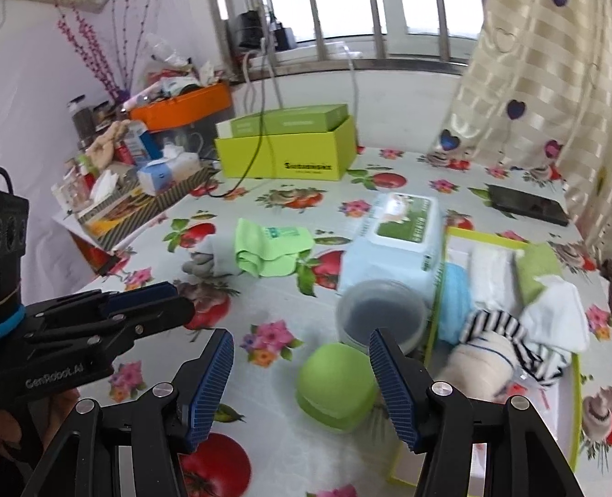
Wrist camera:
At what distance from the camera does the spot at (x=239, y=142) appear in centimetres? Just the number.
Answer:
53.8
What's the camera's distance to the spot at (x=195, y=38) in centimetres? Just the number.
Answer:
62.0
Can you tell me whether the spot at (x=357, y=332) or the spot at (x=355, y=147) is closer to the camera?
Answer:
spot at (x=357, y=332)
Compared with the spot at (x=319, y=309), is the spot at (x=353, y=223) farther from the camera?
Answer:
Yes.
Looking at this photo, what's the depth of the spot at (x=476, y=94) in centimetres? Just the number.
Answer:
41.8
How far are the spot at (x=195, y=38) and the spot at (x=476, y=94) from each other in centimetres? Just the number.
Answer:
75.8
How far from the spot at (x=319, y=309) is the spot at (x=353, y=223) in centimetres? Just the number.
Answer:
15.8
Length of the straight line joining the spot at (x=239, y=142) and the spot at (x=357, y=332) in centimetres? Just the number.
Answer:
47.3
